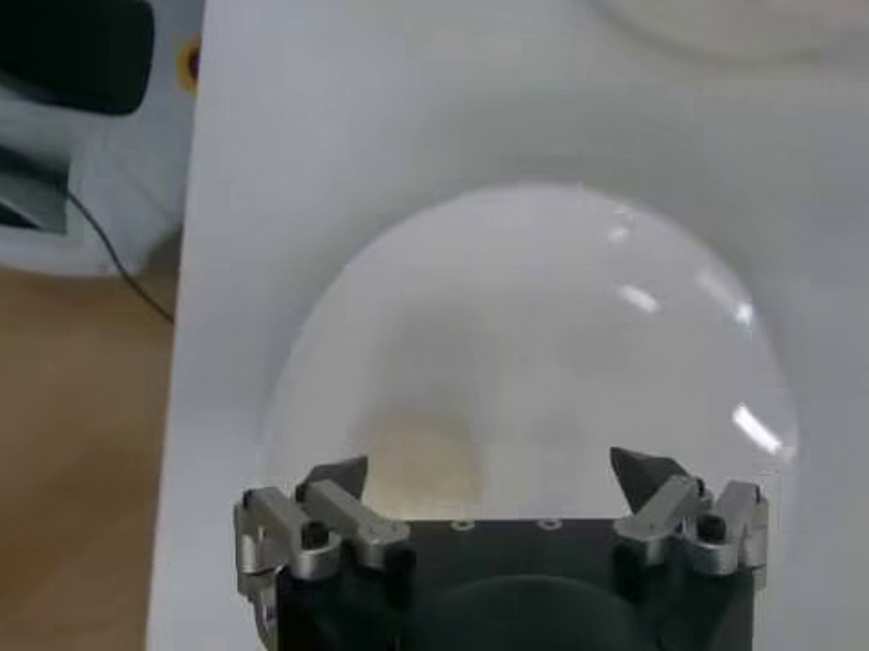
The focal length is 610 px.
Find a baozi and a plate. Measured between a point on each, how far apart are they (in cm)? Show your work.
Baozi: at (418, 462), depth ≈ 35.6 cm
Plate: at (533, 329), depth ≈ 36.5 cm
Gap in the image plane ≈ 10.4 cm
Depth gap = 36.5 - 35.6 = 0.9 cm
Distance = √(gap in the image plane² + depth gap²) = √(10.4² + 0.9²) = 10.4 cm
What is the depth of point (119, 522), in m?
1.06
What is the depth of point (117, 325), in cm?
106.2
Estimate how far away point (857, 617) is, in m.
0.41
